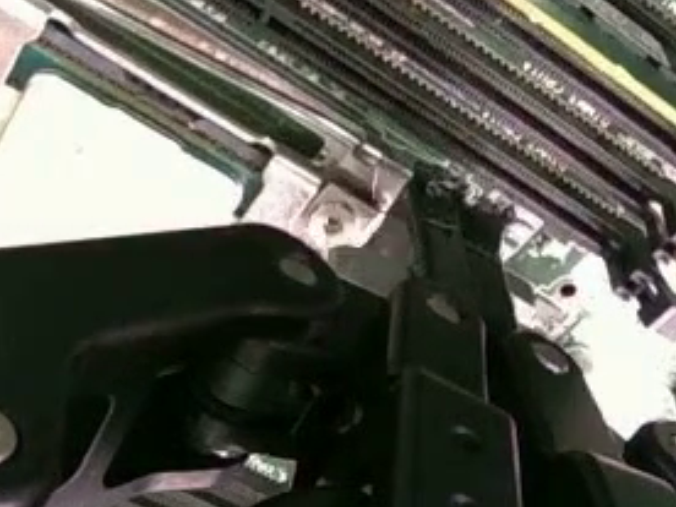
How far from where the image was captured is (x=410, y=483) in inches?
3.26

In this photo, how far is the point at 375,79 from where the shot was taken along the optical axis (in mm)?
151

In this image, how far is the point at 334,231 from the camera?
0.166 m

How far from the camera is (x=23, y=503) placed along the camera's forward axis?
0.233ft

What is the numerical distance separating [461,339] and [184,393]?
0.111 ft

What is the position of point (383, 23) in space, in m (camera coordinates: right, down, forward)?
(0.007, -0.034, 0.147)

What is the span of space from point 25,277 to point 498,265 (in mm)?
78

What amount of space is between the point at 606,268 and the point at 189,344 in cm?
8.8

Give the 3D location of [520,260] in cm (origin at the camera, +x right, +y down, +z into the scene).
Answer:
(3.3, 0.1, 17.5)

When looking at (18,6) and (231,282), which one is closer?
(231,282)

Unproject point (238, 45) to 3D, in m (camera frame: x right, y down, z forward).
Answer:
(-0.015, -0.032, 0.153)

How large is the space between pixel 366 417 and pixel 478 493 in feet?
0.064

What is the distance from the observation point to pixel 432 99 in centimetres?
15.5

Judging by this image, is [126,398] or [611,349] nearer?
[126,398]

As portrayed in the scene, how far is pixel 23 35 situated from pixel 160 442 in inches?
2.84

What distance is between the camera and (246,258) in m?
0.113

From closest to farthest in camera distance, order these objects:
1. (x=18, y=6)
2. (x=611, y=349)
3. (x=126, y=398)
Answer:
(x=126, y=398) → (x=18, y=6) → (x=611, y=349)

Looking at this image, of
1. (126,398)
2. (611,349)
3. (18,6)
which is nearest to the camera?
(126,398)

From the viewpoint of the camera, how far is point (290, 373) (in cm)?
11.0

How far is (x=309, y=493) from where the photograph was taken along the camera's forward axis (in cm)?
8.9

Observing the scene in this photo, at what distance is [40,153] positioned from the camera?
159mm

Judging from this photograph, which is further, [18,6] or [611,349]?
[611,349]
